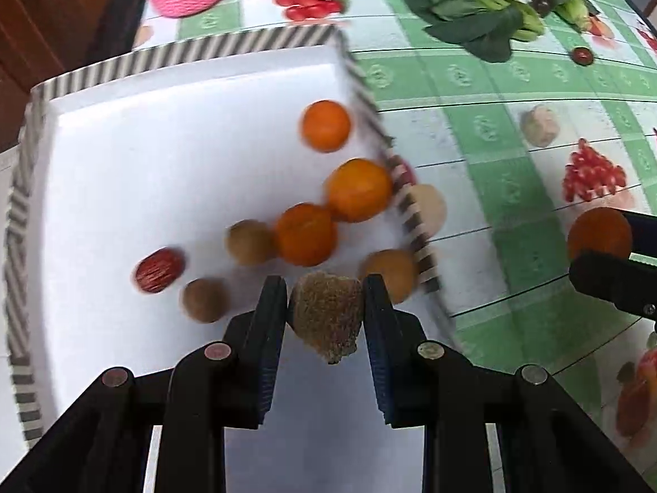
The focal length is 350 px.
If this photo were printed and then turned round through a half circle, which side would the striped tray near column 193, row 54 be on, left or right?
right
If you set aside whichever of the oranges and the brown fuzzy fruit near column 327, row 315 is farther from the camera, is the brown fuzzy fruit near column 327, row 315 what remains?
yes
